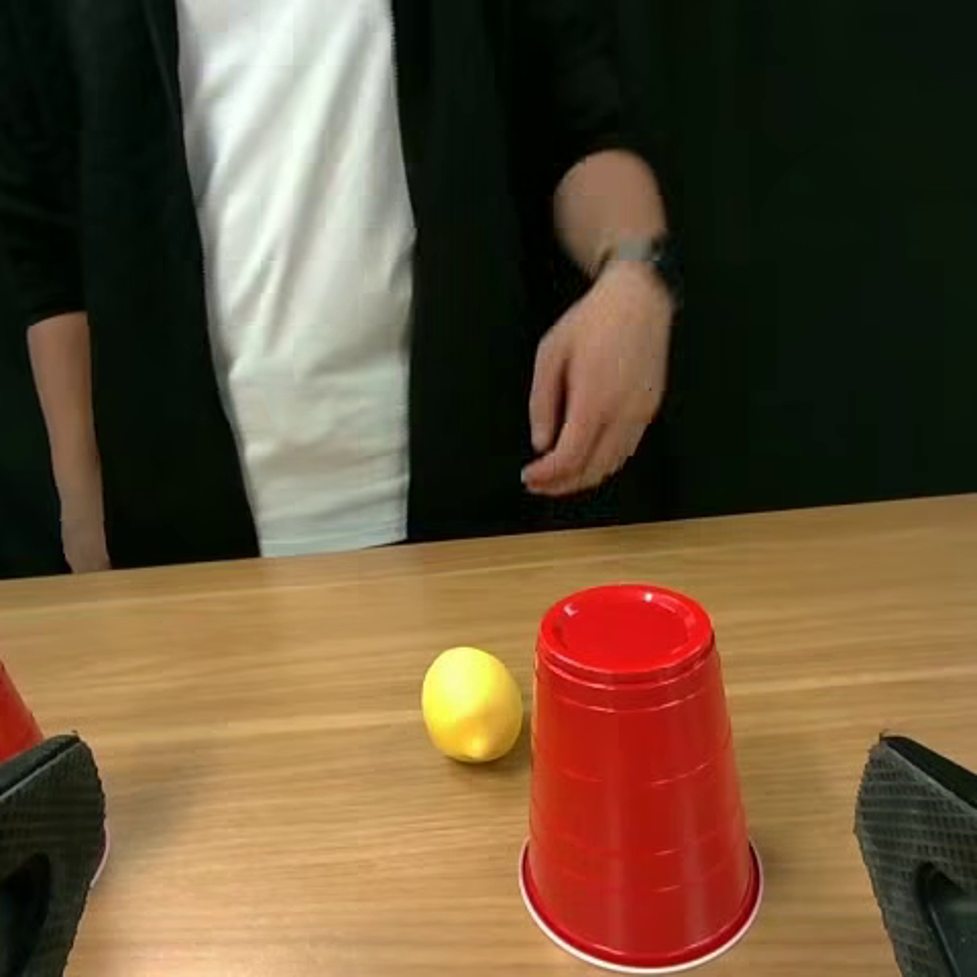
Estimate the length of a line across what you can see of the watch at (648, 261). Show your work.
Actual span ≈ 5.2 cm
Endpoints: (616, 246), (682, 277)
Span in pixels = √((682 - 616)² + (277 - 246)²) = 73 px
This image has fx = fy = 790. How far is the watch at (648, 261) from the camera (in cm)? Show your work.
Depth = focal length · actual span / span in pixels = 790 · 5.2 / 73 = 56.3 cm
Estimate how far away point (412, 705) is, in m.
0.446
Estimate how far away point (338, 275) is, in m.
0.612
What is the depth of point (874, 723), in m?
0.384
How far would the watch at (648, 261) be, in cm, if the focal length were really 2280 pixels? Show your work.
Depth = focal length · actual span / span in pixels = 2280 · 5.2 / 73 = 162.4 cm
